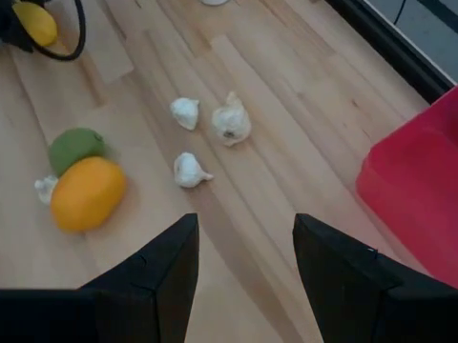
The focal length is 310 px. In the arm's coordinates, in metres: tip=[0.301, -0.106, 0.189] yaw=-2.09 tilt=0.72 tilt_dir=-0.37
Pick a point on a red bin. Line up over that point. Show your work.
Red bin: at (447, 181)
Going straight down, the gripper lands at: (260, 265)
Offset right in the picture: about 0.184 m
Offset up in the picture: about 0.077 m
Picture right, in the arm's axes = (cos(yaw), sin(yaw)) = (cos(-2.09), sin(-2.09)) = (-0.496, -0.868)
Picture up, in the arm's axes = (-sin(yaw), cos(yaw)) = (0.868, -0.496)
Move = offset right * picture right + offset up * picture up = 0.184 * (-0.496, -0.868) + 0.077 * (0.868, -0.496) = (-0.024, -0.198) m
Target = tip + move = (0.301, -0.106) + (-0.024, -0.198) = (0.277, -0.304) m
Distance to move = sqrt((-0.024)^2 + (-0.198)^2) = 0.199 m
Already lined up (within 0.02 m)? 0.199 >= 0.02, so no
